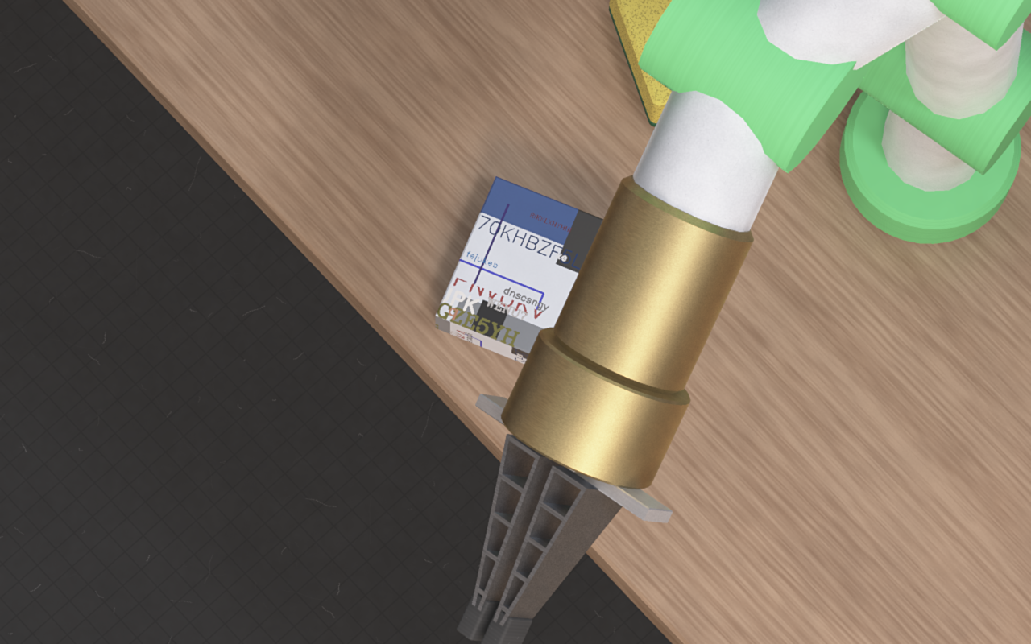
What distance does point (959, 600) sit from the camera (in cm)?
202.7

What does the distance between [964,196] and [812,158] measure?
0.088 m

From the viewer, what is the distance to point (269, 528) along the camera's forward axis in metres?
2.995

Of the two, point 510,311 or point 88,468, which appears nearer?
point 510,311

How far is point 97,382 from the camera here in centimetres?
302.1

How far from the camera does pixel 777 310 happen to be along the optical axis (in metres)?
2.065

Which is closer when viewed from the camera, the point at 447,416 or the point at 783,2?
the point at 783,2

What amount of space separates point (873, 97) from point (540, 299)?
210 millimetres

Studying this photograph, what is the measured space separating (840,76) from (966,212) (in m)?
0.450

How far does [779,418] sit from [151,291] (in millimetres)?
1076

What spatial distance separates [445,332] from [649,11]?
197 millimetres

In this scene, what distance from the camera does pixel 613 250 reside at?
1.644 m

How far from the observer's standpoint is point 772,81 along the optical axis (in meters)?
1.611

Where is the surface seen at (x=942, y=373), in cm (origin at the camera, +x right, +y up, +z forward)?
(22.1, -2.6, 205.8)

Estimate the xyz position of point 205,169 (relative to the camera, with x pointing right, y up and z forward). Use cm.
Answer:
(-23.9, 11.8, 306.6)

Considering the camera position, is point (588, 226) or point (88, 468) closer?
point (588, 226)

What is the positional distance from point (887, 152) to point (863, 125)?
0.022m

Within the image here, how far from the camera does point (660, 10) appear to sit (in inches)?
81.26

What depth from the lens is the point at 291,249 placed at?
3050 millimetres

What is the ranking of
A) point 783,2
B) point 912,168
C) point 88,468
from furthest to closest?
point 88,468
point 912,168
point 783,2

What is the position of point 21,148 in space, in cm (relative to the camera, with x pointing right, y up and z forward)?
(-38.1, 13.4, 306.8)

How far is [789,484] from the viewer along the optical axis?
2041mm

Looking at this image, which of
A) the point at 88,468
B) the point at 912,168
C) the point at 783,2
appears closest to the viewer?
the point at 783,2
